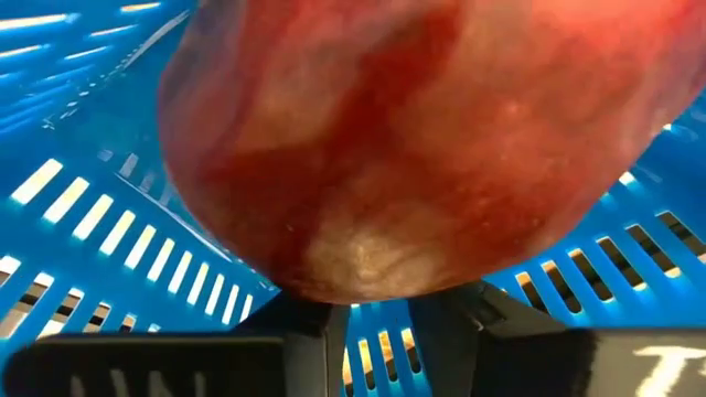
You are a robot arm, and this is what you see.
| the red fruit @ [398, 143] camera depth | 51 millimetres |
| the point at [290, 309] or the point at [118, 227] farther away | The point at [118, 227] |
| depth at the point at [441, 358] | 76 millimetres |
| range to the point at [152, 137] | 123 millimetres |
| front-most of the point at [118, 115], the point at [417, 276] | The point at [417, 276] |
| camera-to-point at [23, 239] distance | 117 millimetres |
